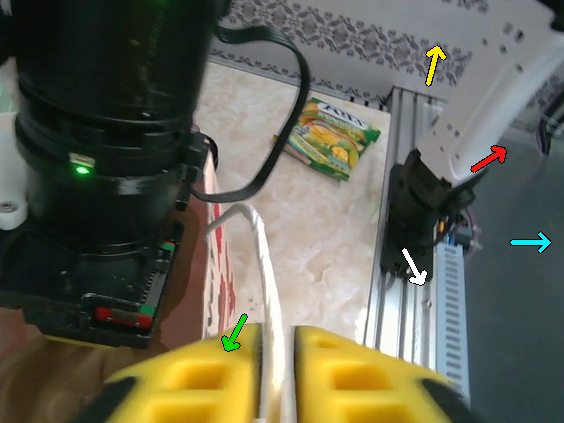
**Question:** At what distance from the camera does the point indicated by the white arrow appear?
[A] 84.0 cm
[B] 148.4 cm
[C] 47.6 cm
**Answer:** [C] 47.6 cm

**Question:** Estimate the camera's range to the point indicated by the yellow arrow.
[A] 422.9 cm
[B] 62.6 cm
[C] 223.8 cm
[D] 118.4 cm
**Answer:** [B] 62.6 cm

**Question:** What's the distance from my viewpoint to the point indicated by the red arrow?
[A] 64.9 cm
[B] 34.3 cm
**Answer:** [A] 64.9 cm

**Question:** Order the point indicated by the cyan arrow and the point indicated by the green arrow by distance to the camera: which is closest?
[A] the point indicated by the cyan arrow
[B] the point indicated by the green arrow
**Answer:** [B] the point indicated by the green arrow

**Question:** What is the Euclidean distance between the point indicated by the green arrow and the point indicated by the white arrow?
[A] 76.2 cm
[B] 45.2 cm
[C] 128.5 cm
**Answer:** [B] 45.2 cm

